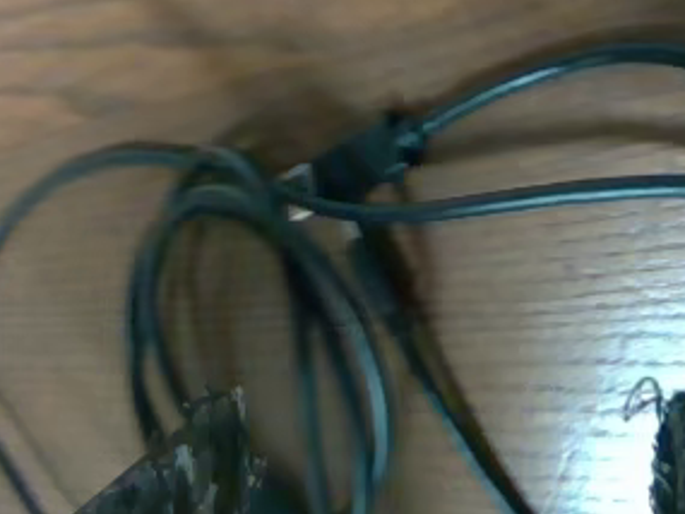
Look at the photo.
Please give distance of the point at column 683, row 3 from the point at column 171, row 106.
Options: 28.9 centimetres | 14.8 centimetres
14.8 centimetres
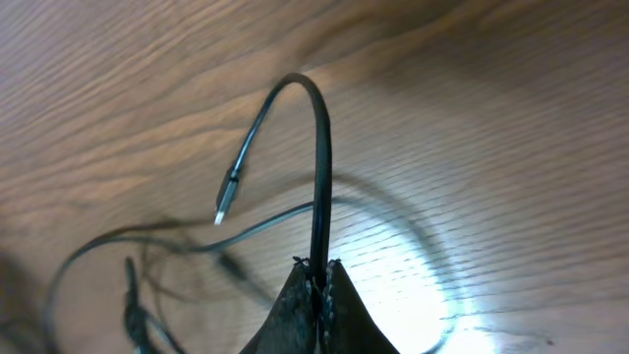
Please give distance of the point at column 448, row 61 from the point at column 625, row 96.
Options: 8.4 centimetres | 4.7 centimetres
8.4 centimetres
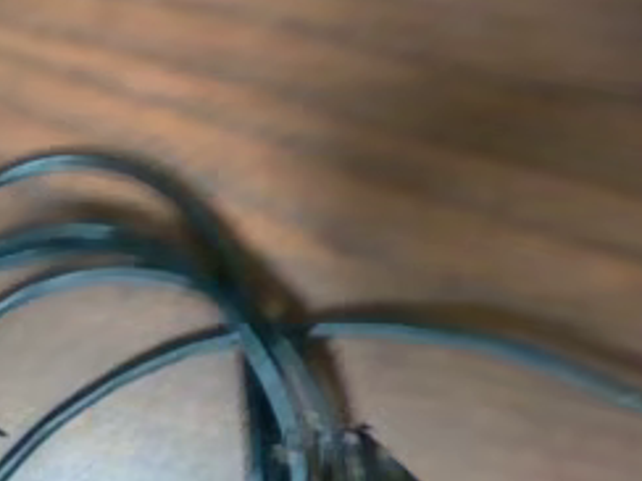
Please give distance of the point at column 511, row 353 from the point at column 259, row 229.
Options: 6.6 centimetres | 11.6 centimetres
6.6 centimetres
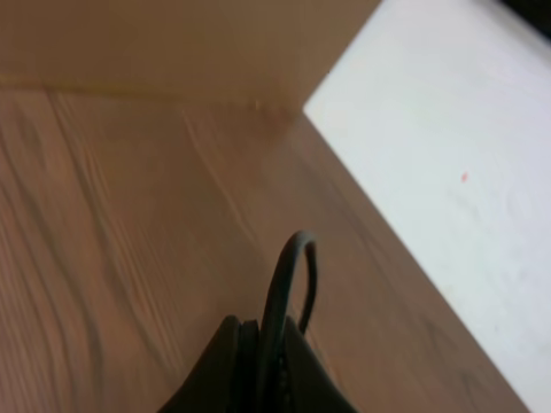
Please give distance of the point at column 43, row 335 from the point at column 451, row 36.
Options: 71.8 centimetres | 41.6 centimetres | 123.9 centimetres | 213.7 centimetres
71.8 centimetres
